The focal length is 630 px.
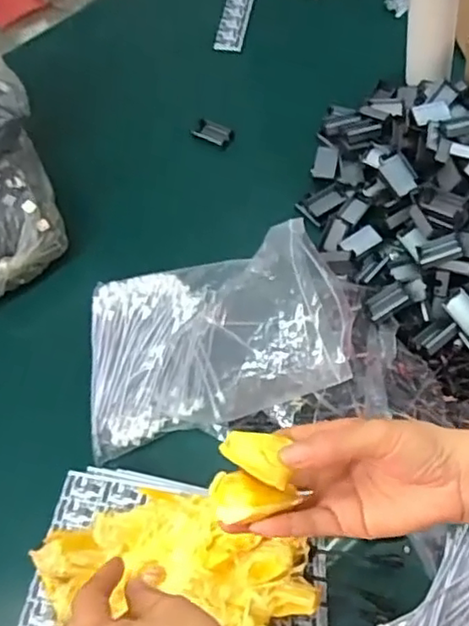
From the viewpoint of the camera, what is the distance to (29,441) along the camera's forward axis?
87.5 centimetres

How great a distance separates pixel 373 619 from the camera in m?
0.595

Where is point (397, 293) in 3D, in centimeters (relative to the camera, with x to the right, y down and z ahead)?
(19.1, -2.2, 71.2)

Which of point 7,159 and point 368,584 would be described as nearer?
point 368,584

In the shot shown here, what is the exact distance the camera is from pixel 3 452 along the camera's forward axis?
2.825 feet

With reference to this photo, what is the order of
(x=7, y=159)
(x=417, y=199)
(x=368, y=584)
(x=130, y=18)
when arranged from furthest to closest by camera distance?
1. (x=130, y=18)
2. (x=7, y=159)
3. (x=417, y=199)
4. (x=368, y=584)

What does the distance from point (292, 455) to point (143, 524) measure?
310 mm

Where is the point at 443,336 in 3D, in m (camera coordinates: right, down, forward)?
(0.235, 0.026, 0.679)

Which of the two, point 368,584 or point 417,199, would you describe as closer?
point 368,584

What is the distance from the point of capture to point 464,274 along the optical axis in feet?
2.268

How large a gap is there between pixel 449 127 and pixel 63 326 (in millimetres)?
584

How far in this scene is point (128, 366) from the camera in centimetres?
74.5

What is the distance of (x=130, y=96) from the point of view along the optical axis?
1.015 meters

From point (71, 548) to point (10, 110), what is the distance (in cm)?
51.8

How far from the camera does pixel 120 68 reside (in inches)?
39.33

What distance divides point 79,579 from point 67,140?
0.649m

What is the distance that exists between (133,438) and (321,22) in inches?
27.57

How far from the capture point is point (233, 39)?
0.990 m

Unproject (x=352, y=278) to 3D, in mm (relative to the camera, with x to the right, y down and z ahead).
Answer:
(149, -42, 769)

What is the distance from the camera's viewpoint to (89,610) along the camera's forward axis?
0.372 metres

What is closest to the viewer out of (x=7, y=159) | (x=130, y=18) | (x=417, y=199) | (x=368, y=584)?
(x=368, y=584)

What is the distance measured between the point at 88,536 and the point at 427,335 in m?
0.404
